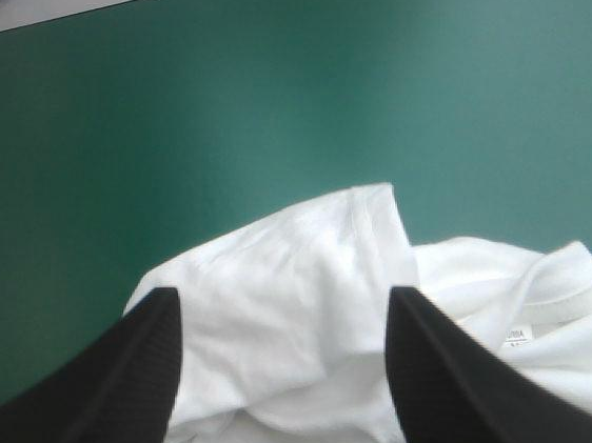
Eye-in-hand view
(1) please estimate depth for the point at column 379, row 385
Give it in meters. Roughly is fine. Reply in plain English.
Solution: It's about 0.23m away.
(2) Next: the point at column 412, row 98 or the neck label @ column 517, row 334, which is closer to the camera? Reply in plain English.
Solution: The neck label @ column 517, row 334, I think.
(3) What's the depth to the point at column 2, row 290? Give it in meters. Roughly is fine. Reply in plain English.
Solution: It's 0.29m away.
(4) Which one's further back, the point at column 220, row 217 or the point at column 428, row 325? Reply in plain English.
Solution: The more distant is the point at column 220, row 217.
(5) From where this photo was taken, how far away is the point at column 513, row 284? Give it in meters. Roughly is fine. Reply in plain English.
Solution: Its depth is about 0.26m.
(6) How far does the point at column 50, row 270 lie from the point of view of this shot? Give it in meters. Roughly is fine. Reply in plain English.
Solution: The depth is 0.29m.
